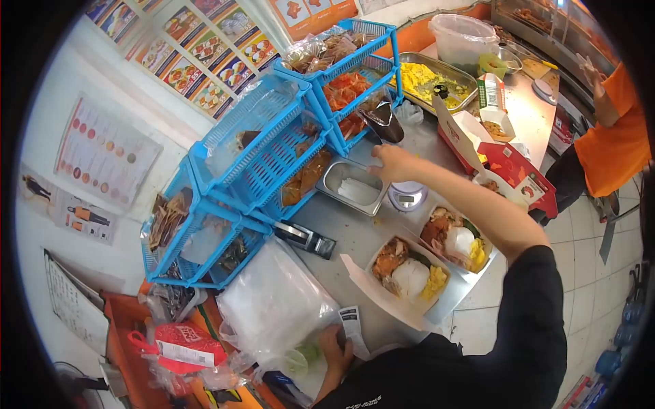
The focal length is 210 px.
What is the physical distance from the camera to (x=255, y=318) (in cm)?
52.2

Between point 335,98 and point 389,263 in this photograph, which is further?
point 335,98

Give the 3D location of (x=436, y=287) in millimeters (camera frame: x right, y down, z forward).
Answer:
(238, 180, 443)

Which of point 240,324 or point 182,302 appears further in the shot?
point 182,302

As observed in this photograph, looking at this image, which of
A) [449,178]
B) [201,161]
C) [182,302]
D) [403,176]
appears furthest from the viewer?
[182,302]

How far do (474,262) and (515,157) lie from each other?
0.899ft

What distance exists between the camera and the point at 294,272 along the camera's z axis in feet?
1.73

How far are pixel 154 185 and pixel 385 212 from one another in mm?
663

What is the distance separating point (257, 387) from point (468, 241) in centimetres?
84.2

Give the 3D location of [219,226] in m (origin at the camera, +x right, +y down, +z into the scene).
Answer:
(-0.353, 0.040, 0.553)

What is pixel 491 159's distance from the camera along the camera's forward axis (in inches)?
16.83

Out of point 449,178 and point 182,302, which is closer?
point 449,178

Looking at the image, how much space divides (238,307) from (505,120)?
1088 mm

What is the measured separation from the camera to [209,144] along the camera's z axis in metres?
0.45

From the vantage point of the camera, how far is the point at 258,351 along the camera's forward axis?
45.0cm

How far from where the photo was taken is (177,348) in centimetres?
40.4

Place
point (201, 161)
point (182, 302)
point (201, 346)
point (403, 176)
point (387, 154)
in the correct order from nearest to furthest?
point (403, 176), point (387, 154), point (201, 161), point (201, 346), point (182, 302)

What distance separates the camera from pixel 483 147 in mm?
433

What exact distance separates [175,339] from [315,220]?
2.101 ft

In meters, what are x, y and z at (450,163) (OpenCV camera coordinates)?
(0.341, -0.151, 0.558)

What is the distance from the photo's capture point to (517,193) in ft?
1.35

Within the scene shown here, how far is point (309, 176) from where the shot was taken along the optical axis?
0.65 m

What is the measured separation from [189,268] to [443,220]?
32.40 inches
